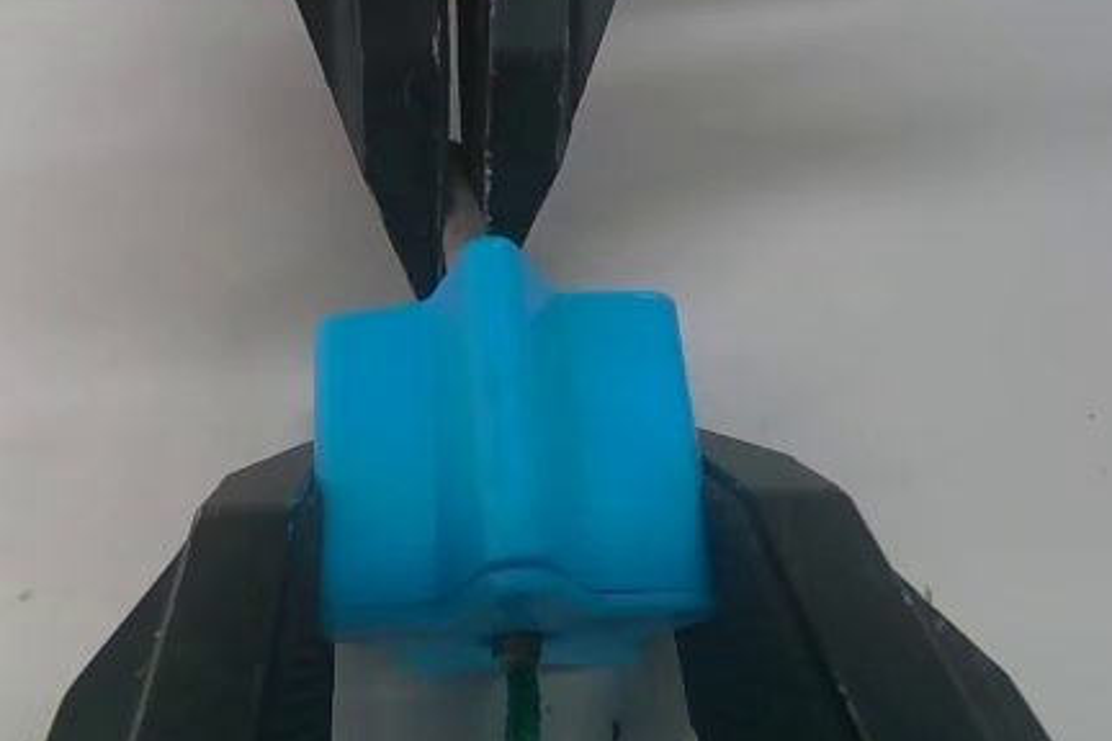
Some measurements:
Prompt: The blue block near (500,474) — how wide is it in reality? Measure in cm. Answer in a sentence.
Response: The breadth of the blue block near (500,474) is about 3.0 cm.

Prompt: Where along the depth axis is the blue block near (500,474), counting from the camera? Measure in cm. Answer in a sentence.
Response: The distance from the camera to the blue block near (500,474) is 7.5 cm.

